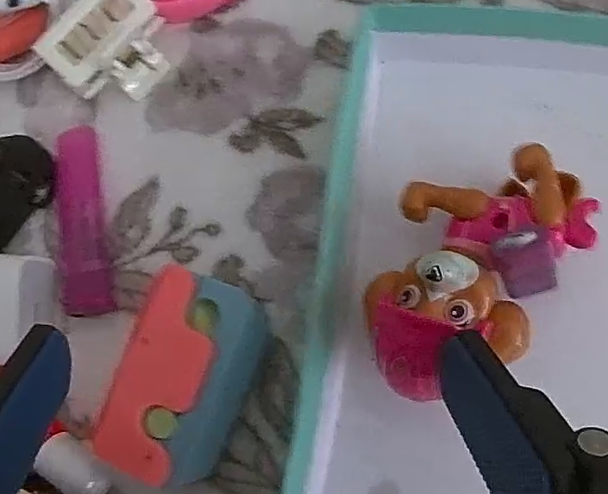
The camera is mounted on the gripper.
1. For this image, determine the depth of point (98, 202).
Close to 0.198 m.
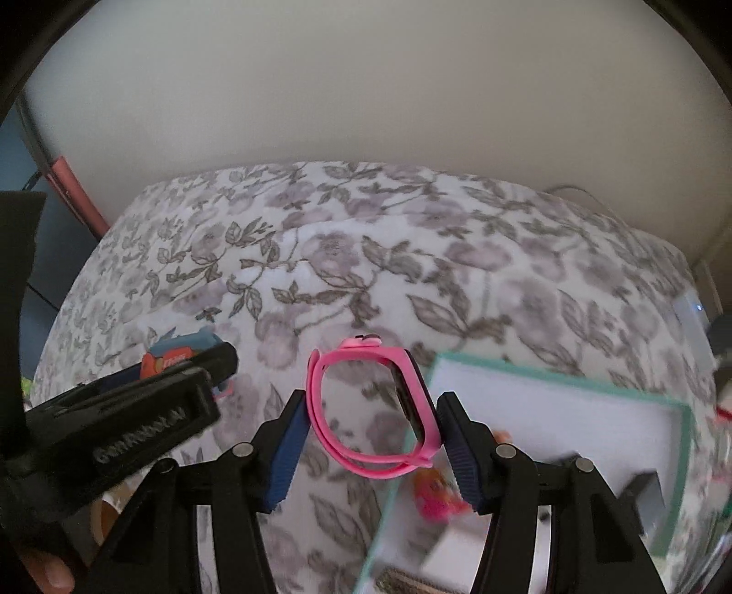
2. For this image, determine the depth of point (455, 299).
Close to 0.251 m.
